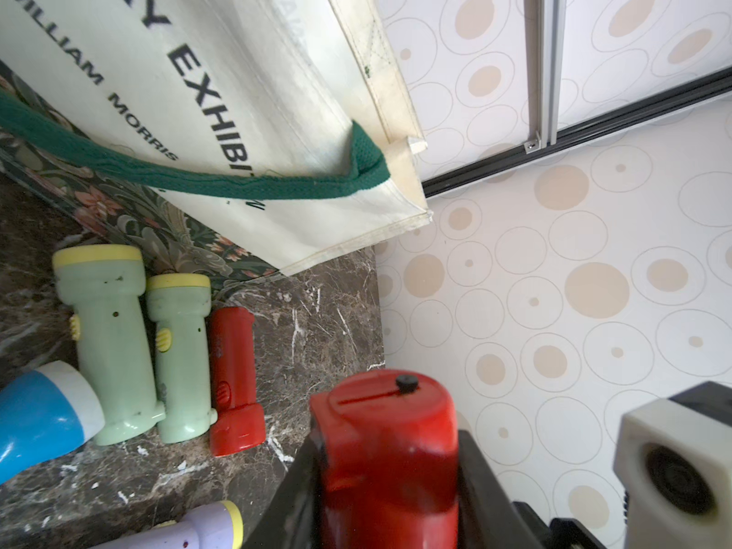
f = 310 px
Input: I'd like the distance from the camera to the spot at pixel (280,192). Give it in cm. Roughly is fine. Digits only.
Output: 17
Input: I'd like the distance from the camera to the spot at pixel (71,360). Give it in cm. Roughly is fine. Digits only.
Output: 22
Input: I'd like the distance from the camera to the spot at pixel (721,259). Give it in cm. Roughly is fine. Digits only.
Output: 50
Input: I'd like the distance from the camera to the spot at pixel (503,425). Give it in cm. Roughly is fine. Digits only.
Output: 59
